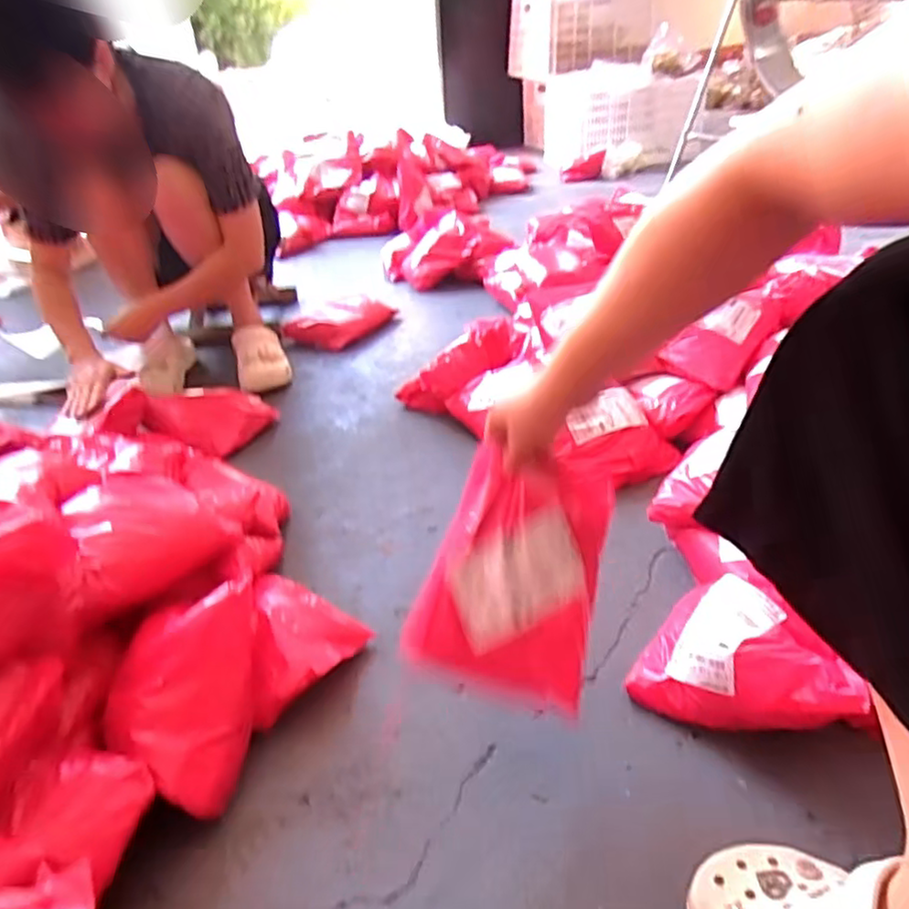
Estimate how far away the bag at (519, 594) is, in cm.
60.7
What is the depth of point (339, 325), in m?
1.57
